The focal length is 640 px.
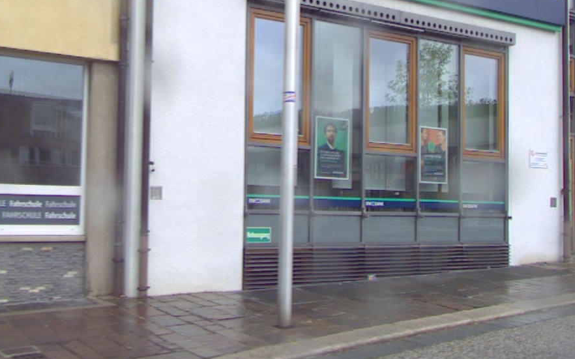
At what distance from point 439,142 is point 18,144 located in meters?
7.29

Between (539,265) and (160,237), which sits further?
(539,265)

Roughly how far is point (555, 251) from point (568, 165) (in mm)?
2246

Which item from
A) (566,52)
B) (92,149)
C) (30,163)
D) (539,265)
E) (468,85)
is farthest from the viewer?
(566,52)

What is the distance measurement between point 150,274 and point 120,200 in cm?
96

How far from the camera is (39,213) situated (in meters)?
7.36

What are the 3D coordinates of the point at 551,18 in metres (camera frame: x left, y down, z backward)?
(-4.56, -2.75, -12.32)

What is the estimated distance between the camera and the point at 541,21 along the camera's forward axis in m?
12.3

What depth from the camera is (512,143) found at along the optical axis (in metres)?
11.9

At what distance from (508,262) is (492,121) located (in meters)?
2.29

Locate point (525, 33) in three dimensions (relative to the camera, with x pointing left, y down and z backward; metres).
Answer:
(-4.08, -2.47, -12.12)

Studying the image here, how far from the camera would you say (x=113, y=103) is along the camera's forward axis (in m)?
7.66

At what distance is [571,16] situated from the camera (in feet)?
46.3

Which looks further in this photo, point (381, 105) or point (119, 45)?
point (381, 105)

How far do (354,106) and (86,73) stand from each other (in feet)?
13.6

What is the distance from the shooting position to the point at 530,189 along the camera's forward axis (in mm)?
12164

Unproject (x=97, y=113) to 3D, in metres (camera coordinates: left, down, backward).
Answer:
(2.35, -0.78, -7.66)

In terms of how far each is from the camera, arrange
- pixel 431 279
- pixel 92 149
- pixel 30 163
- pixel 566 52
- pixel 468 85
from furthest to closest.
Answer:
pixel 566 52, pixel 468 85, pixel 30 163, pixel 431 279, pixel 92 149

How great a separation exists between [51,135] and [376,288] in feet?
17.0

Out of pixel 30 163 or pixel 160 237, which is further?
pixel 30 163

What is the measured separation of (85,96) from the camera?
760cm

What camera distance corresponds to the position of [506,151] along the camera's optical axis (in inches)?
465

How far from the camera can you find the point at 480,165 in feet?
39.6
